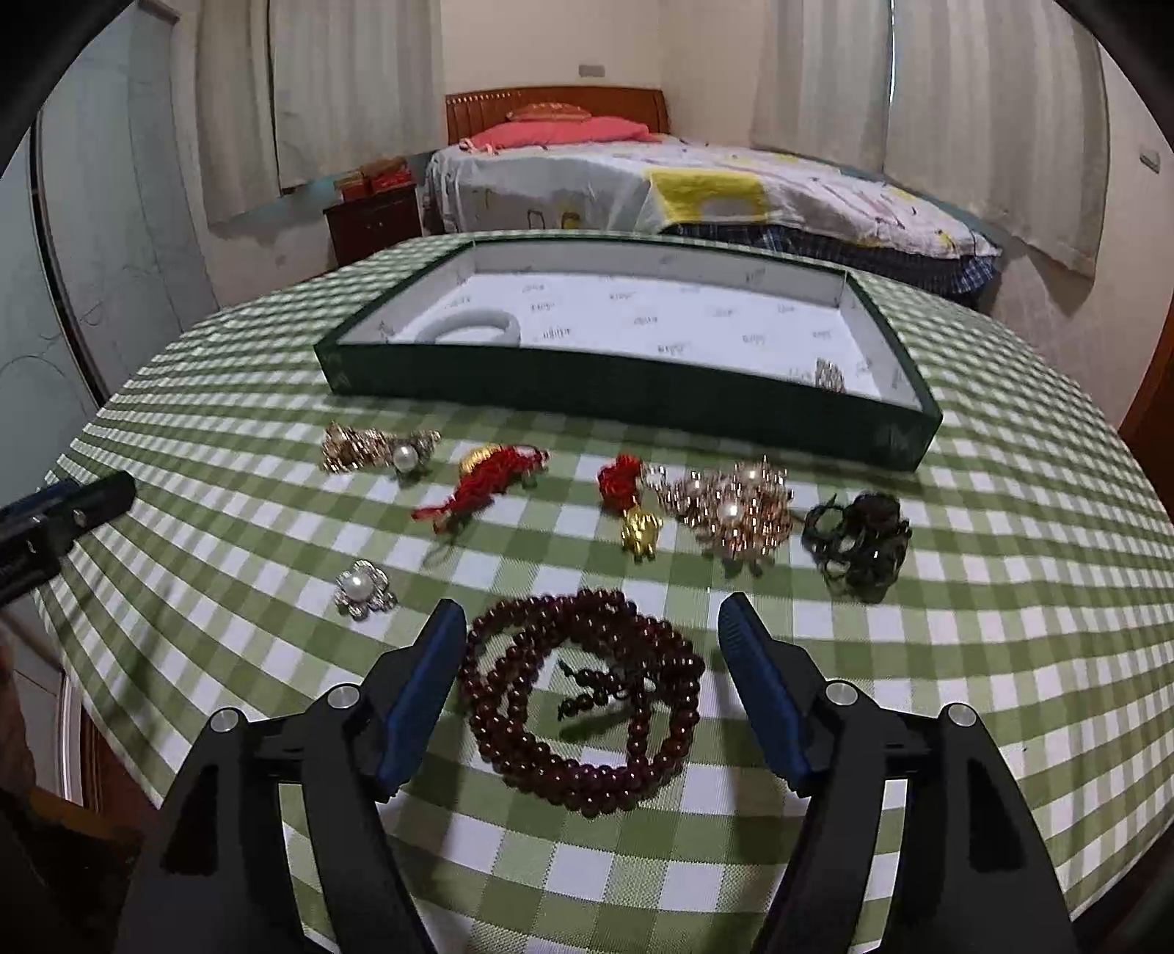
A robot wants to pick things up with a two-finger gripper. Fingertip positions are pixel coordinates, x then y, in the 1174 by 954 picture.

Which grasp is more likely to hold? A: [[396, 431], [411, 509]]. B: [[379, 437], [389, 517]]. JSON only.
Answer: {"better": "A", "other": "slips"}

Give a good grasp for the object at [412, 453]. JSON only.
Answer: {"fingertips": [[401, 429], [426, 504]]}

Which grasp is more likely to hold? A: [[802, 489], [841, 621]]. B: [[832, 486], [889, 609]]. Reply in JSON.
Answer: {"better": "B", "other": "slips"}

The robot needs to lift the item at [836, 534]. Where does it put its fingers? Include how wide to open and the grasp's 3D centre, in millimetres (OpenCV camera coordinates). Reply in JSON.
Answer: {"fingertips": [[845, 483], [890, 611]], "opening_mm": 63, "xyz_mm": [106, 19, 151]}

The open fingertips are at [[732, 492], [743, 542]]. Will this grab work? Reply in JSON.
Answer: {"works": false, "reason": "too_narrow"}

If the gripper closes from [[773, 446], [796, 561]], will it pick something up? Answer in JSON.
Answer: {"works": false, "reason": "slips"}

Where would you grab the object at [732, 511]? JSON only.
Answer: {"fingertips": [[725, 462], [751, 582]]}

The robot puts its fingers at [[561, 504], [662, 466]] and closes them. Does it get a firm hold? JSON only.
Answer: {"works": true}

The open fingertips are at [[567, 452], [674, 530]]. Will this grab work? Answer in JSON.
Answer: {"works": false, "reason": "slips"}

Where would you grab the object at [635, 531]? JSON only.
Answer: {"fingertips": [[582, 528], [655, 469]]}

